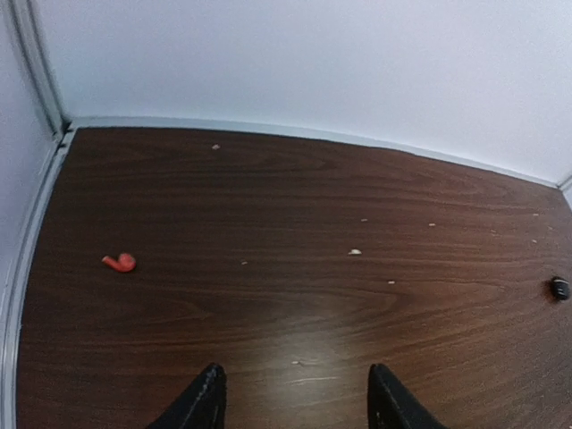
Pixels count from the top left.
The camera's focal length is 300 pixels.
### Camera-to-red earbud at (119, 262) range?
25.3cm

### How far does the camera sit from the spot at (313, 393)?
24.7cm

### How far is the spot at (483, 232) from where the picture was taken?
41.7cm

### What distance is there between the red earbud at (119, 262) and the spot at (313, 393)?
22.0cm

